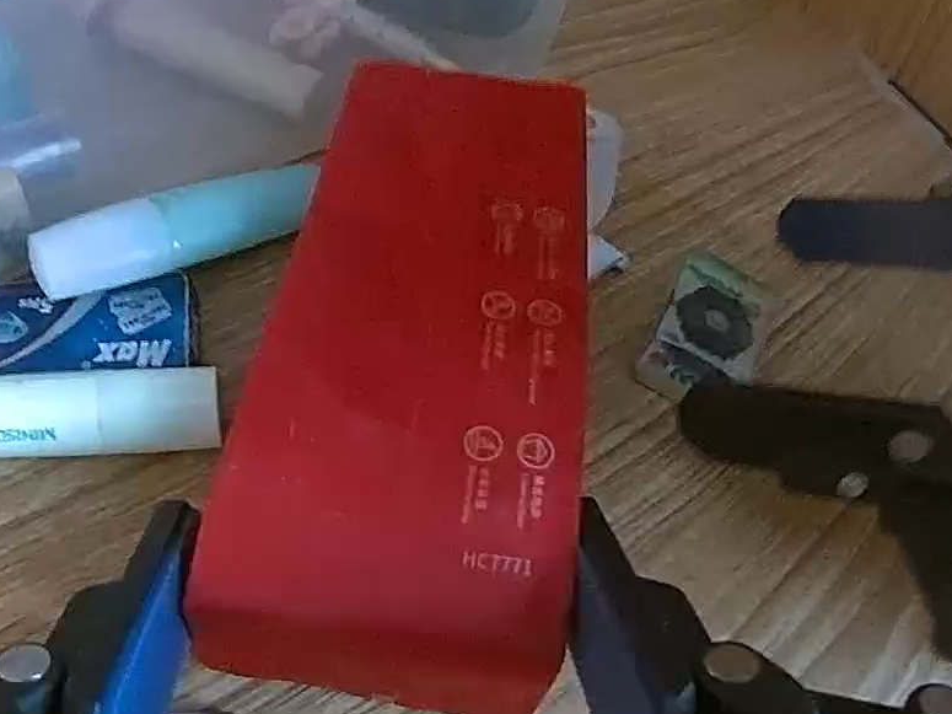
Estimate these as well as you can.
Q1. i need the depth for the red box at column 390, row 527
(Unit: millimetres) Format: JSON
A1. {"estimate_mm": 106}

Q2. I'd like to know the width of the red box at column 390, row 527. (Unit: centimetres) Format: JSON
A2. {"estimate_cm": 5.3}

